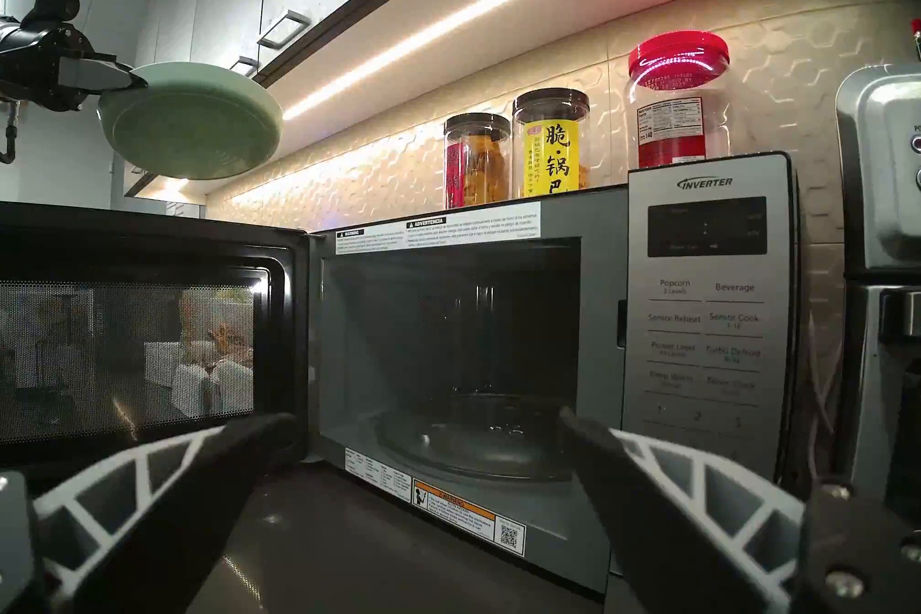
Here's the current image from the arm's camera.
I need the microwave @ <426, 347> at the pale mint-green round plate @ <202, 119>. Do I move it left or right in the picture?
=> left
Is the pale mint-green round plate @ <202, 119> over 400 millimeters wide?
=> no
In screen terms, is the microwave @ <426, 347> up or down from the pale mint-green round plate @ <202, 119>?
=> down
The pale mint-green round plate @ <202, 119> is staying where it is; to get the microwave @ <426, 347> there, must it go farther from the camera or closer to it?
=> closer
